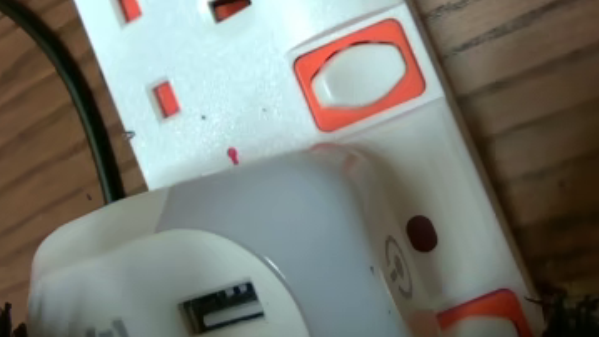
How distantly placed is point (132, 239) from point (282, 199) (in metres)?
0.024

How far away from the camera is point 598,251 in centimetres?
11.4

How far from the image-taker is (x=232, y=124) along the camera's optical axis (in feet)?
0.354

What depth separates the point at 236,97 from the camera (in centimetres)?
10.7

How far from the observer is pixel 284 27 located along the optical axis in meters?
0.102

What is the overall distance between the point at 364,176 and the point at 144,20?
2.34 inches

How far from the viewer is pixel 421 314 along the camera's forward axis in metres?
0.083

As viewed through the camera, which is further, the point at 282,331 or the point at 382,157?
the point at 382,157

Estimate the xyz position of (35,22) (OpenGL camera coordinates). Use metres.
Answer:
(-0.077, 0.043, -0.153)

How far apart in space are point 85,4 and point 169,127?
0.034m

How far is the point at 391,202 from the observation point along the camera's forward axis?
10.0 cm

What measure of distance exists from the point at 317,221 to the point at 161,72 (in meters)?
0.057

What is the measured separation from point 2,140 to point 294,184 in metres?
0.129

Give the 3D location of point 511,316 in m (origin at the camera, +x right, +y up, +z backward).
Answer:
(0.039, -0.027, -0.102)

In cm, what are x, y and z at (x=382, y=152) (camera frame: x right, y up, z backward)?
(1.5, 0.3, -10.0)

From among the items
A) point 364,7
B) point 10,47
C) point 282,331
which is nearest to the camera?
point 282,331

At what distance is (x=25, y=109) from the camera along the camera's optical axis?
16.0cm

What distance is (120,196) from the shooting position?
0.152 m

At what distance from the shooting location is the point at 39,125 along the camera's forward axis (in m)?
0.160

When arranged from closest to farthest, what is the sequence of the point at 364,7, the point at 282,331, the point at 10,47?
the point at 282,331 → the point at 364,7 → the point at 10,47

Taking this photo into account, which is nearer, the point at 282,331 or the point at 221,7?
the point at 282,331

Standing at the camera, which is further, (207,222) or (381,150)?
(381,150)

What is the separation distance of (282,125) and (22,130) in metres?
0.100
